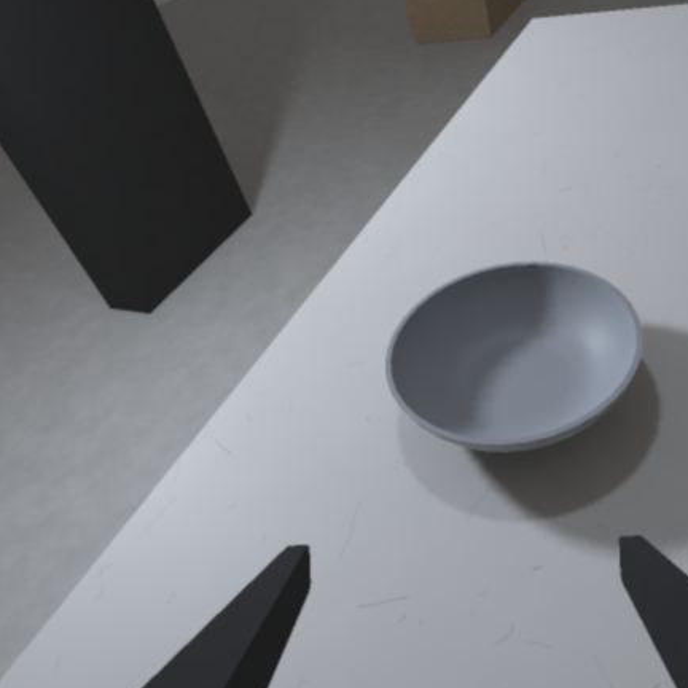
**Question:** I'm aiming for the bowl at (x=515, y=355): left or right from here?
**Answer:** right

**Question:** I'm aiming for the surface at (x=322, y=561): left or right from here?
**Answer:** left

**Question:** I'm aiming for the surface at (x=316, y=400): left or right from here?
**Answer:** left

